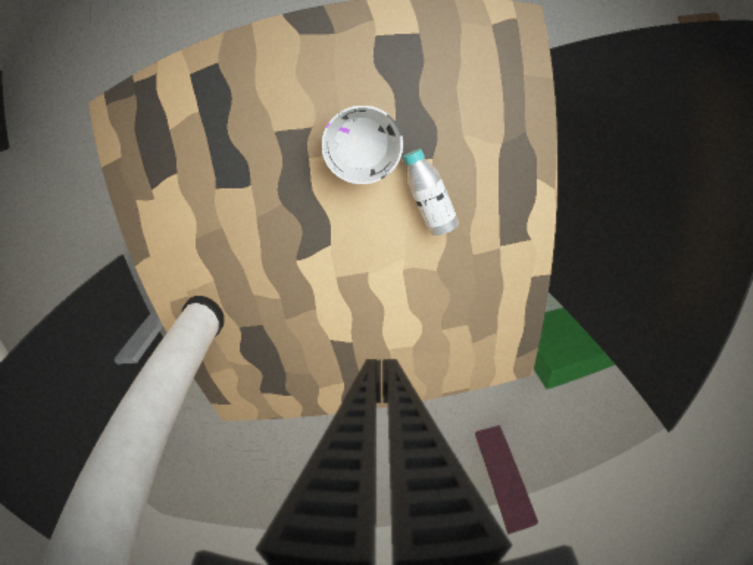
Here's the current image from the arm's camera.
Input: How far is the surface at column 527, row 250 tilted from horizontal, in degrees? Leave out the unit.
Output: 0
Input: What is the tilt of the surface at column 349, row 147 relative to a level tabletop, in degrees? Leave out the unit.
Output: 0
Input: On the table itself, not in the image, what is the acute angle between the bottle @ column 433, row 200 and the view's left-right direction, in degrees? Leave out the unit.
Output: 64
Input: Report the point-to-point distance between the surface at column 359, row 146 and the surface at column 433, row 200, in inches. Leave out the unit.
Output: 5
